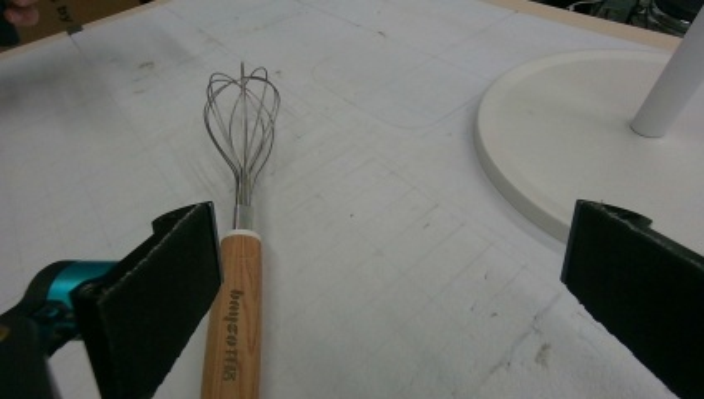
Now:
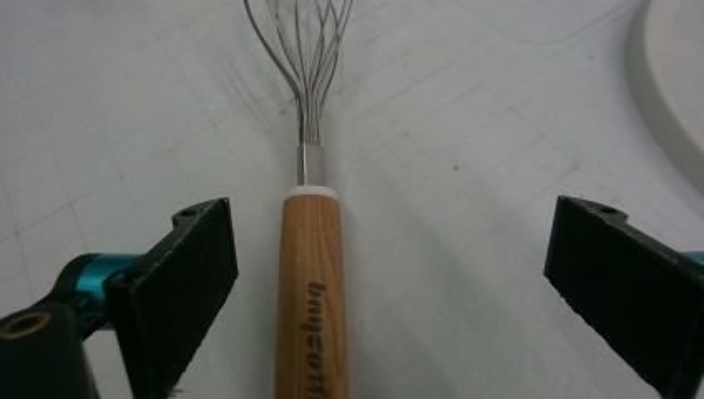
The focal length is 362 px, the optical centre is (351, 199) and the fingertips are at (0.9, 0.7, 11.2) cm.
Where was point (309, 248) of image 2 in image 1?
[233, 268]
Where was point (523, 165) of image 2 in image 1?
[399, 208]
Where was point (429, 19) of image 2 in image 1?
[339, 120]
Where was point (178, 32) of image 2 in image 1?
[161, 145]
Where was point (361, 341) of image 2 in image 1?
[275, 339]
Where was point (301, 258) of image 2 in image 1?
[227, 274]
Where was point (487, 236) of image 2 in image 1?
[371, 258]
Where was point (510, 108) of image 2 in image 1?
[392, 172]
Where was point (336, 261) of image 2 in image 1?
[253, 277]
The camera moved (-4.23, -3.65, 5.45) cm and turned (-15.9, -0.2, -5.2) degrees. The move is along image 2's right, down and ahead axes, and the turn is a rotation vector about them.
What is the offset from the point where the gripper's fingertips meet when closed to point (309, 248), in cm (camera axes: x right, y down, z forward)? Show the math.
In image 1: (233, 268)
Lens distortion: small
With the camera's turn undone = (233, 268) rotated by (15.9, 0.2, 5.2) degrees = (234, 156)
Parallax in y = 156 - 248 = -92 px
Pixels from centre = 156 - 199 = -43 px
Depth = (focal length * move down - pixels from centre * move ahead) / parallax = (362 * (-3.65) - (-43) * 5.45) / (-92) = (-1321.3 - (-234.35)) / (-92) = -1086.95 / (-92) = 11.8 cm
Right of the camera = (x - centre x) * depth / focal length = (309 - 351) * 11.8 / 362 = -1.4 cm
Down from the camera = (y - centre y) * depth / focal length = (248 - 199) * 11.8 / 362 = 1.6 cm
Offset = (right, down, depth) - fingertips = (-1.4, 1.6, 11.8) - (0.9, 0.7, 11.2) = (-2.3, 0.9, 0.6) cm
Between the fingers? maybe
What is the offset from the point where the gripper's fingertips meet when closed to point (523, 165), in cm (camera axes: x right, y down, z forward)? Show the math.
In image 1: (399, 208)
Lens distortion: small
With the camera's turn undone = (399, 208) rotated by (15.9, 0.2, 5.2) degrees = (405, 110)
Parallax in x = 405 - 523 = -118 px
Pixels from centre = 405 - 351 = 54 px
Depth = (focal length * move right - pixels from centre * move ahead) / parallax = (362 * (-4.23) - 54 * 5.45) / (-118) = (-1531.26 - 294.3) / (-118) = -1825.56 / (-118) = 15.5 cm
Right of the camera = (x - centre x) * depth / focal length = (523 - 351) * 15.5 / 362 = 7.4 cm
Down from the camera = (y - centre y) * depth / focal length = (165 - 199) * 15.5 / 362 = -1.5 cm
Offset = (right, down, depth) - fingertips = (7.4, -1.5, 15.5) - (0.9, 0.7, 11.2) = (6.5, -2.2, 4.3) cm
Between the fingers? no
